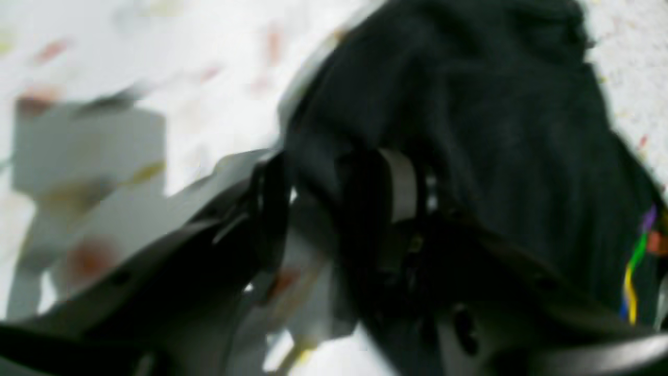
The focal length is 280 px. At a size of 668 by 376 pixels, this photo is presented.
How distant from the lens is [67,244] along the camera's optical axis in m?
0.081

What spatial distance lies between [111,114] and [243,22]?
53 millimetres

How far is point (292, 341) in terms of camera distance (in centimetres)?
10.7

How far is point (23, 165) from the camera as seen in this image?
7.8 centimetres

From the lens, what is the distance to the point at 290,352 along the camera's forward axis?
0.350 feet

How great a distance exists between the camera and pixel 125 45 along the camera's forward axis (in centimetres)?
8.7

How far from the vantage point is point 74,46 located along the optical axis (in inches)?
3.25

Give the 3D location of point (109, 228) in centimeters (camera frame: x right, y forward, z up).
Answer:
(-6.9, 8.5, -1.1)

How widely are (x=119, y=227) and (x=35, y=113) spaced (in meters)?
0.039

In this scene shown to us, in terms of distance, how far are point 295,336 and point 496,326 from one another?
73 mm

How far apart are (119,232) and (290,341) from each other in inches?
2.72

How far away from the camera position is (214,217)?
0.078m

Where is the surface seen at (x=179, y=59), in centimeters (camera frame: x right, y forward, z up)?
(-5.3, 9.3, 4.3)

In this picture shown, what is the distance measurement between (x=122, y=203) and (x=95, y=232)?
0.42 inches

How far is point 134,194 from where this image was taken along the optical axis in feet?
0.286

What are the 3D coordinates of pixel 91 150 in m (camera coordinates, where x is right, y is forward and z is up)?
(-0.074, 0.083, 0.012)

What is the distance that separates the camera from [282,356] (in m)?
0.106
